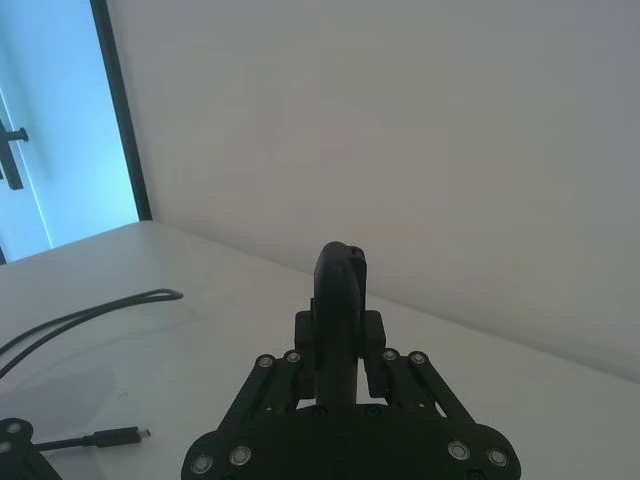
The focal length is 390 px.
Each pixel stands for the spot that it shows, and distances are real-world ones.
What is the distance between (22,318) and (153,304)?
0.130 metres

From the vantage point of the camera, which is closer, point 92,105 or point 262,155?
point 262,155

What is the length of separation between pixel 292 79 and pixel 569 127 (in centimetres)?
28.4

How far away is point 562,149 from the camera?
31.0 centimetres

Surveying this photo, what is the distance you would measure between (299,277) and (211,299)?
0.107 meters

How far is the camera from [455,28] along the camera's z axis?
0.326 meters

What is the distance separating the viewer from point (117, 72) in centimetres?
64.9

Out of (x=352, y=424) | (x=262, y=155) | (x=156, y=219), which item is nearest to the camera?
(x=352, y=424)

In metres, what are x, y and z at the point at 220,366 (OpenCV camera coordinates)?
(-0.087, 0.109, 0.336)

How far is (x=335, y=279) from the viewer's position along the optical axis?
0.149 m

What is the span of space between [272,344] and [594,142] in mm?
312

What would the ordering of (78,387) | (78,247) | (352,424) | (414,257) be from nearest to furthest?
(352,424) → (78,387) → (414,257) → (78,247)

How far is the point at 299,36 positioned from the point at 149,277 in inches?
13.26

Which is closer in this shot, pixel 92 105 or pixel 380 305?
pixel 380 305

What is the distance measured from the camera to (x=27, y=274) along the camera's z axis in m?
0.495

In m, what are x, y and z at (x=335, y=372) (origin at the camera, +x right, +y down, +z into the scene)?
(0.005, 0.052, 0.154)

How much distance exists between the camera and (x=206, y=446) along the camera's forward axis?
0.327ft

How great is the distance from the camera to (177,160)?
0.636 m

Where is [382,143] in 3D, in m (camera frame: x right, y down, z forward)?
(0.062, -0.099, 0.405)

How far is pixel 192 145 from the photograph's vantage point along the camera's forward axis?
59.9 cm

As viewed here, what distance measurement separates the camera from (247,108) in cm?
50.4

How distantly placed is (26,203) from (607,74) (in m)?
1.405
